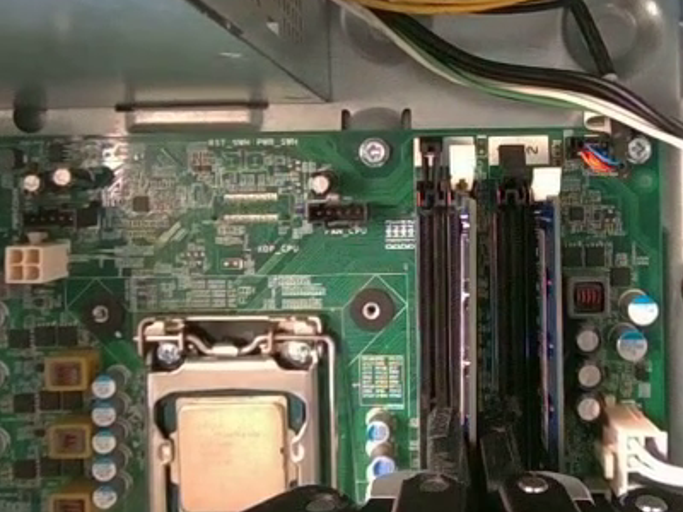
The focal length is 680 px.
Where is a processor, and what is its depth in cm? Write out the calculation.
Location: (236, 454)
Edges: (173, 456), (286, 456)
Size in the image = 286 - 173 = 113 px
Actual size ≈ 3.0 cm
Distance = focal length × actual size / size in the image = 680 × 3.0 / 113 = 18.1 cm
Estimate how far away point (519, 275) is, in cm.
17.2
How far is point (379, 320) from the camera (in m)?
0.18
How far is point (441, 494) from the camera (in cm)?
10.1
